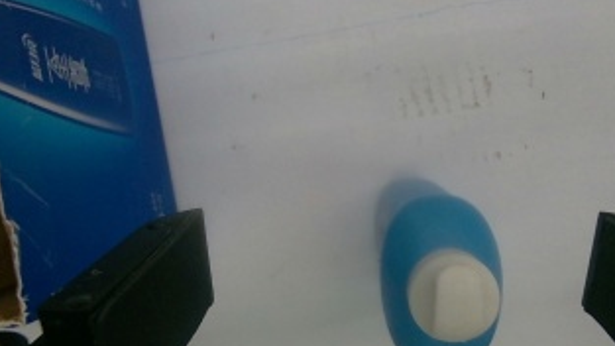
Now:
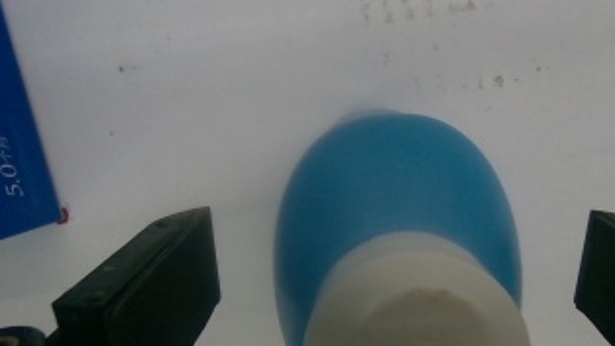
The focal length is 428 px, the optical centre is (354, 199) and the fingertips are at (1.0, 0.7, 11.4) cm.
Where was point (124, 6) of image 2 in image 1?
[239, 105]
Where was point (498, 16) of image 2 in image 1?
[496, 112]
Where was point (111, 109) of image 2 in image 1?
[225, 174]
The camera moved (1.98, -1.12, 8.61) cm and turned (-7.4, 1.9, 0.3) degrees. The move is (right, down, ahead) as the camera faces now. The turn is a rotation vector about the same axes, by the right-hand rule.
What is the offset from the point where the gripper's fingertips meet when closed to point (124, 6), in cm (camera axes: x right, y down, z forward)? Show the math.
Same point in image 1: (239, 105)
Lens distortion: small
Corrected for the turn = (239, 105) rotated by (7.4, -1.9, -0.3) degrees = (218, 44)
Shift in x = 218 - 124 = 94 px
Pixels from centre = 218 - 354 = -136 px
Depth = (focal length × move right - pixels from centre × move ahead) / shift = (428 × 1.98 - (-136) × 8.61) / 94 = (847.44 - (-1170.96)) / 94 = 2018.4 / 94 = 21.5 cm
Right of the camera = (x - centre x) × depth / focal length = (124 - 354) × 21.5 / 428 = -11.6 cm
Down from the camera = (y - centre y) × depth / focal length = (6 - 199) × 21.5 / 428 = -9.7 cm
Offset = (right, down, depth) - fingertips = (-11.6, -9.7, 21.5) - (1.0, 0.7, 11.4) = (-12.6, -10.4, 10.1) cm
Between the fingers? no
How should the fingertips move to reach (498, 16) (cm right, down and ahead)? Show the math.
Same point in image 1: (496, 112)
Lens distortion: small
Corrected for the turn = (496, 112) rotated by (7.4, -1.9, -0.3) degrees = (485, 53)
Shift in y = 53 - 16 = 37 px
Pixels from centre = 53 - 199 = -146 px
Depth = (focal length × move down - pixels from centre × move ahead) / shift = (428 × (-1.12) - (-146) × 8.61) / 37 = (-479.36 - (-1257.06)) / 37 = 777.7 / 37 = 21.0 cm
Right of the camera = (x - centre x) × depth / focal length = (498 - 354) × 21.0 / 428 = 7.1 cm
Down from the camera = (y - centre y) × depth / focal length = (16 - 199) × 21.0 / 428 = -9.0 cm
Offset = (right, down, depth) - fingertips = (7.1, -9.0, 21.0) - (1.0, 0.7, 11.4) = (6.1, -9.7, 9.6) cm
Between the fingers? no
